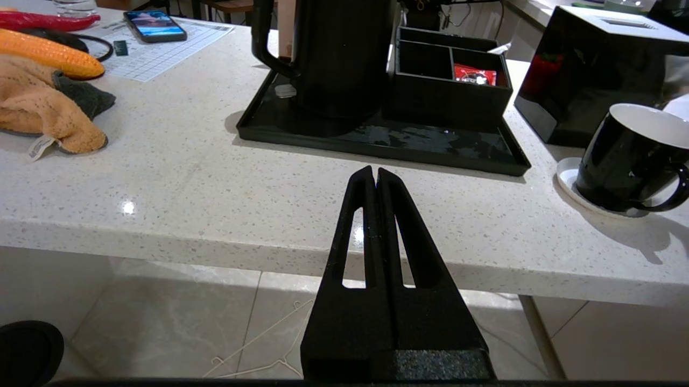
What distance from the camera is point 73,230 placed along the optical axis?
0.961 ft

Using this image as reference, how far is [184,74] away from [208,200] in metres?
0.304

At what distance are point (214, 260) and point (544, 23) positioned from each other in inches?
57.03

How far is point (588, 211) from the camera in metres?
0.393

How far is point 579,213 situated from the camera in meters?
0.388

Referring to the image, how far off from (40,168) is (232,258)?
0.213 metres

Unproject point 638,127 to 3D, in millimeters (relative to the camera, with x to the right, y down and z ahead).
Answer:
(328, -75, 397)

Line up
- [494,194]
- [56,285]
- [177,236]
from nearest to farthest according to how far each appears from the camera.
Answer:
[177,236], [494,194], [56,285]

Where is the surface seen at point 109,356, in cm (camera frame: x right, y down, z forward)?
(-74.3, 50.6, 108.5)

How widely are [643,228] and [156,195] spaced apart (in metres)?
0.503

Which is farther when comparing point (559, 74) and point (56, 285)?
point (56, 285)

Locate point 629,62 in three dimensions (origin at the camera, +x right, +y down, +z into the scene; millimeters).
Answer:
(344, -161, 430)

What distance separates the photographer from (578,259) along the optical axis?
33.4cm

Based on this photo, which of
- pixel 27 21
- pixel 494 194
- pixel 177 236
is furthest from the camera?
pixel 27 21

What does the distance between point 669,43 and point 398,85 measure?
0.317 meters

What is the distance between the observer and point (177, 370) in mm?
1065

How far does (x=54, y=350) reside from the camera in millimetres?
677

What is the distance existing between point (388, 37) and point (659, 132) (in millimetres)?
325

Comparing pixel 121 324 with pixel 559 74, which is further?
pixel 121 324

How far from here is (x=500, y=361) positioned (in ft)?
3.744

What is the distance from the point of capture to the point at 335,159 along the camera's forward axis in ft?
1.344

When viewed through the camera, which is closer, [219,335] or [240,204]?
[240,204]

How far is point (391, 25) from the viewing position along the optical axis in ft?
1.453
